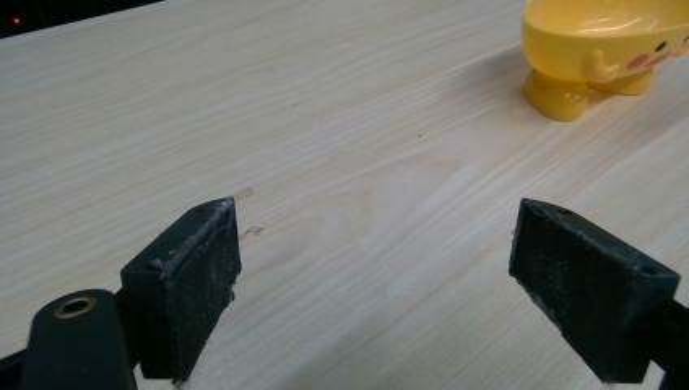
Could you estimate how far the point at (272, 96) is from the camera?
Roughly 253 mm.
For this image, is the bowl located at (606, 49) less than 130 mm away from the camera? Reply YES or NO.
NO.
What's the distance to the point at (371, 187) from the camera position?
Maybe 196 mm.
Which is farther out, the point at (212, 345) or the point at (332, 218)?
Looks like the point at (332, 218).
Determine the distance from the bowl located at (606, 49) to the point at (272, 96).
I'd say 201 mm.
